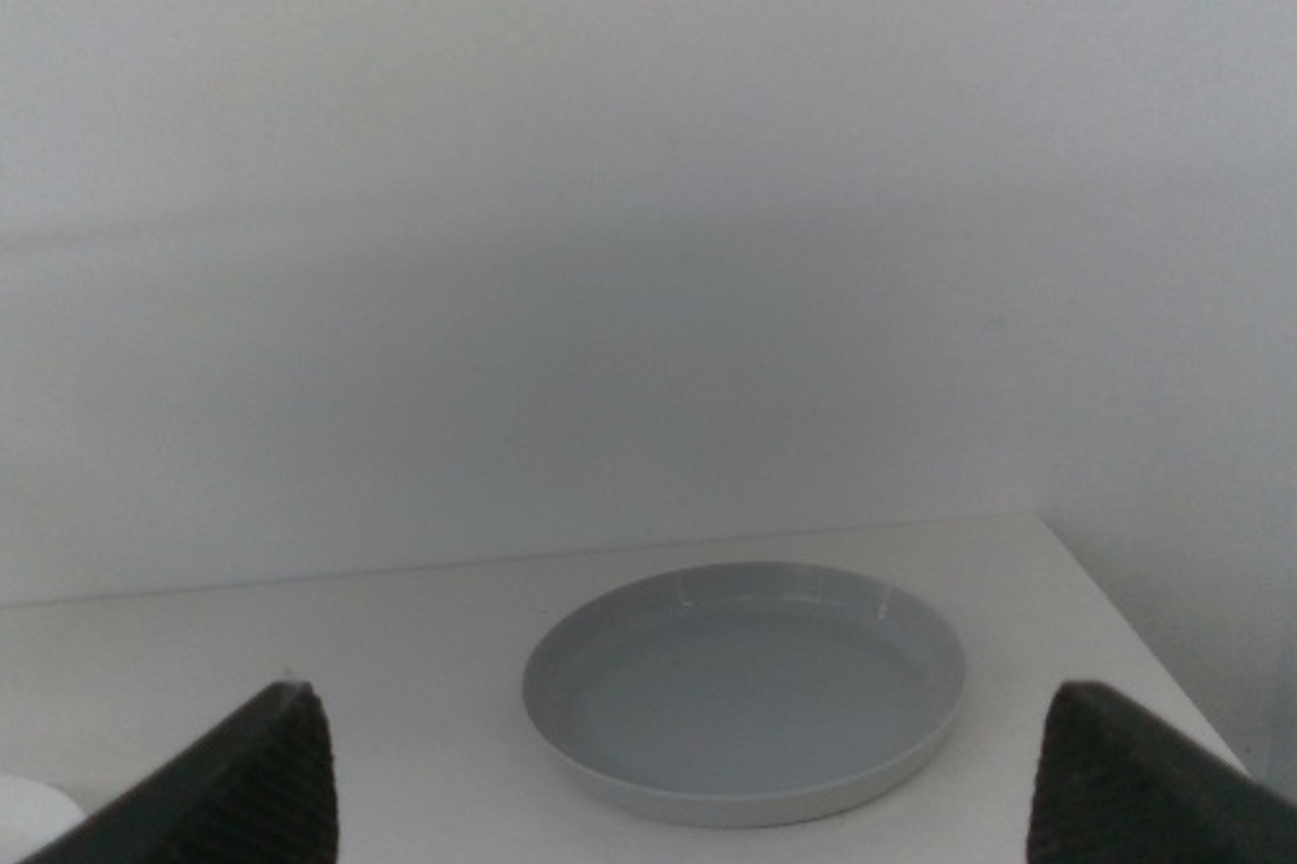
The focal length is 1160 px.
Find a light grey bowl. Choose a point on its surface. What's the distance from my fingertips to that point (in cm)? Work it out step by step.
Where the fingertips would meet: at (677, 780), depth ~ 11.9 cm
Light grey bowl: at (744, 690), depth ~ 50.4 cm
Ahead = object depth - fingertip depth = 50.4 - 11.9 = 38.5 cm
Right of the fingertips ~ 5.3 cm
Down from the fingertips ~ 6.5 cm
Total distance = sqrt(ahead**2 + right**2 + down**2) = sqrt(38.5**2 + 5.3**2 + 6.5**2) = 39.4 cm
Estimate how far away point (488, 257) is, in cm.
59.8
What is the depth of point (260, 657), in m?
0.587
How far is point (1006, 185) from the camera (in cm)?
58.4
